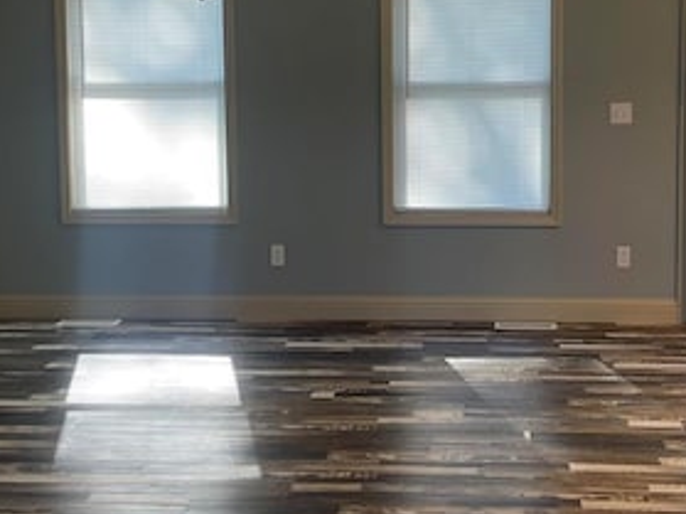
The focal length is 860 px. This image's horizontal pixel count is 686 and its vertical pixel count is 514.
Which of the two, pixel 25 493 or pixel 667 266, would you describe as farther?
pixel 667 266

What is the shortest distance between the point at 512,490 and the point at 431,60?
2829 millimetres

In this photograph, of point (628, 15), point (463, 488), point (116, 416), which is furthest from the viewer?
point (628, 15)

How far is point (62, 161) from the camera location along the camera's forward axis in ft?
17.7

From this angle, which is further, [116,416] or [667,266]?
[667,266]

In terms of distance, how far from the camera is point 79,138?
5407 millimetres

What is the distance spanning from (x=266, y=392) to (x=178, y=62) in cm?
223

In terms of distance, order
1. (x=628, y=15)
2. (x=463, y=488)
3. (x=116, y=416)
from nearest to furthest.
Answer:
1. (x=463, y=488)
2. (x=116, y=416)
3. (x=628, y=15)

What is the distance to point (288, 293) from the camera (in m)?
5.39

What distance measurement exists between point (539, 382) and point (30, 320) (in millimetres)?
3169

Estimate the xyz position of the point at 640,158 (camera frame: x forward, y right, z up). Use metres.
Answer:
(4.93, 1.78, 0.59)

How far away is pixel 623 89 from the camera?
16.0 ft

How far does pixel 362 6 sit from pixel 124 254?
83.5 inches

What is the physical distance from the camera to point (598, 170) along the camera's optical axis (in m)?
4.98

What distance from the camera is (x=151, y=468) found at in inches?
130

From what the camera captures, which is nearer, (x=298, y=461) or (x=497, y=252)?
(x=298, y=461)

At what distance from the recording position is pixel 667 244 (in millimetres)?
5000

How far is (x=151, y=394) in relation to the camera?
13.5 feet

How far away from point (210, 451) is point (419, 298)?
7.00ft

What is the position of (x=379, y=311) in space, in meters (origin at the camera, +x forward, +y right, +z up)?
(5.32, 0.24, -0.32)

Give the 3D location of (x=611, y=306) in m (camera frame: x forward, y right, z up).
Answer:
(5.12, 1.63, -0.29)

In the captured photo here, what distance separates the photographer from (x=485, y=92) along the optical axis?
16.5 feet

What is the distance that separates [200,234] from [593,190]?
7.92ft
